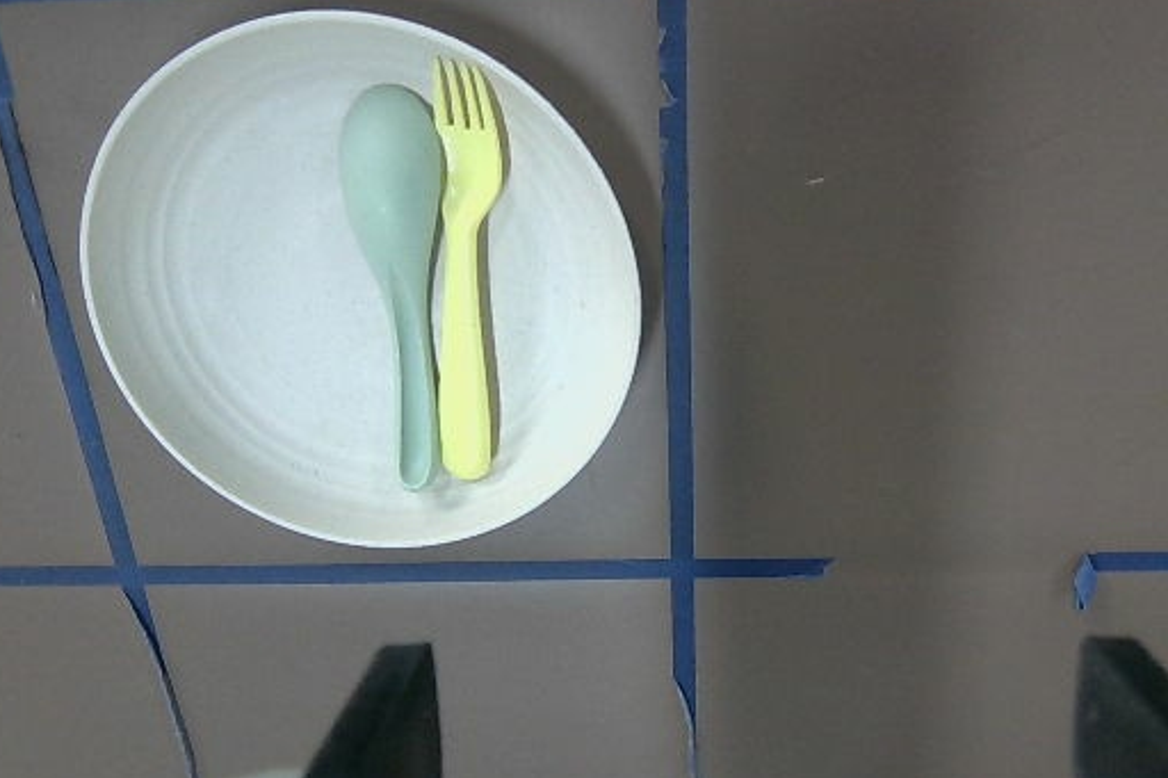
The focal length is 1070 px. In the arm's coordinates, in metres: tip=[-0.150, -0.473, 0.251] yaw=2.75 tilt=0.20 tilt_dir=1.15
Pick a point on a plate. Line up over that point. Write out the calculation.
Plate: pixel (226, 318)
Spot straight below the gripper: (725, 235)
Offset right in the picture ~ -0.188 m
Offset up in the picture ~ -0.026 m
Picture right, in the arm's axes = (cos(yaw), sin(yaw)) = (cos(2.75), sin(2.75)) = (-0.924, 0.382)
Picture up, in the arm's axes = (-sin(yaw), cos(yaw)) = (-0.382, -0.924)
Move = offset right * picture right + offset up * picture up = -0.188 * (-0.924, 0.382) + (-0.026) * (-0.382, -0.924) = (0.184, -0.048) m
New position = tip + move = (-0.150, -0.473) + (0.184, -0.048) = (0.034, -0.521) m
Distance to move = sqrt(0.184**2 + (-0.048)**2) = 0.190 m
Lined up before the move (within 0.02 m)? 0.190 >= 0.02, so no
